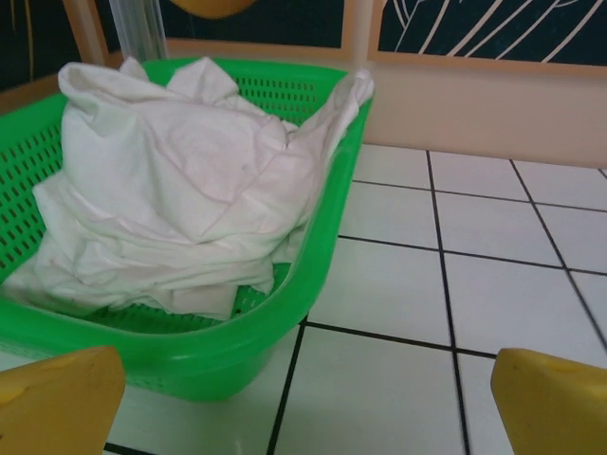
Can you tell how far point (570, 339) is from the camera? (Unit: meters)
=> About 0.248m
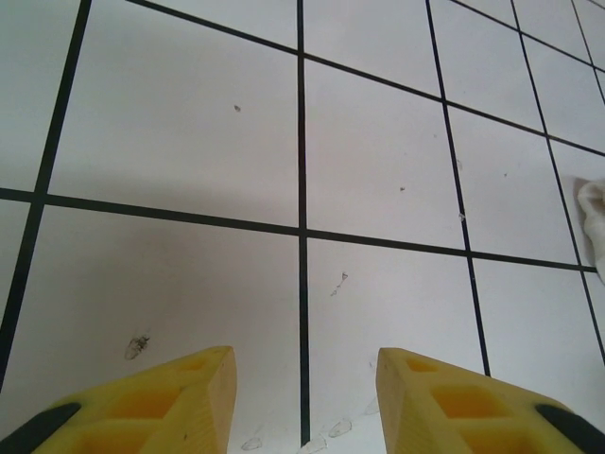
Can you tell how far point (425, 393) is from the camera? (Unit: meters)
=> About 0.067m
